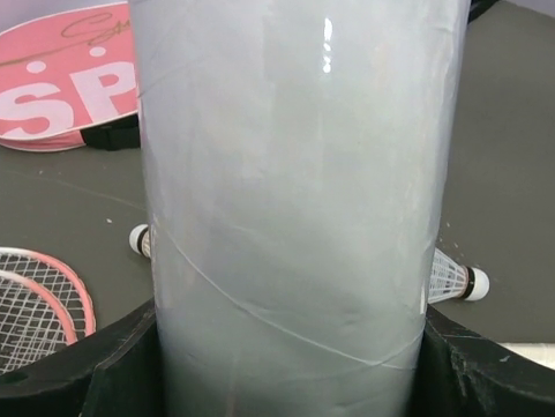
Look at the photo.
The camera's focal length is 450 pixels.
[request] As seen in the photo, which lies farther from the camera: the surface at [124, 74] or the surface at [229, 117]?
[reply] the surface at [124, 74]
[request] Checking: how far is the surface at [238, 36] from my camera right now?
[reply] 6.8 cm
[request] How far is the surface at [121, 170] from me, looking through this camera?
[reply] 46.3 cm
[request] Give the 3D distance separating the surface at [342, 290] and the surface at [229, 117].
[reply] 3.4 cm
[request] Can you tell how far the surface at [342, 290] is from the camera?
[reply] 7.7 cm
